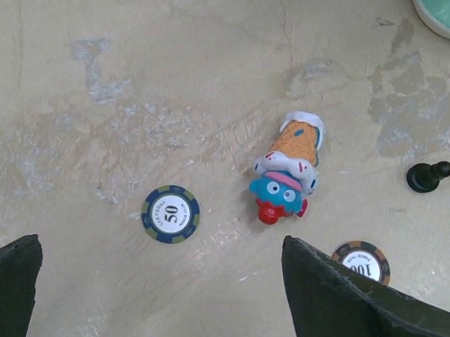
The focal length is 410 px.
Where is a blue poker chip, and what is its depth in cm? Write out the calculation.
Position in the image: (169, 204)
Edge pixels: (141, 214), (200, 214)
Apparent size = 200 - 141 = 59 px
Real size: about 4.0 cm
Depth = focal length * real size / apparent size = 410 * 4.0 / 59 = 27.8 cm
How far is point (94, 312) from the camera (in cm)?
27.0
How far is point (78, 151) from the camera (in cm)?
29.5
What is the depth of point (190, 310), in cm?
27.0
